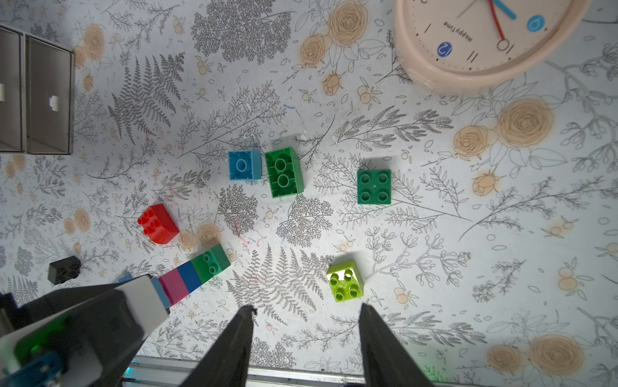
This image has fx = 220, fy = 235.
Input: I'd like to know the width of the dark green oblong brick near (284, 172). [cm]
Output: approx. 3.6 cm
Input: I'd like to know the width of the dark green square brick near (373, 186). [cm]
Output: approx. 3.2 cm
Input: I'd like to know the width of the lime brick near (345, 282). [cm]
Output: approx. 3.4 cm
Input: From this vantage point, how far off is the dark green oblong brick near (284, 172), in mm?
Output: approx. 234 mm
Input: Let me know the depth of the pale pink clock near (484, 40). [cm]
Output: approx. 16.6 cm
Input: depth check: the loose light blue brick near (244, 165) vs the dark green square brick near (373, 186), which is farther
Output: the loose light blue brick
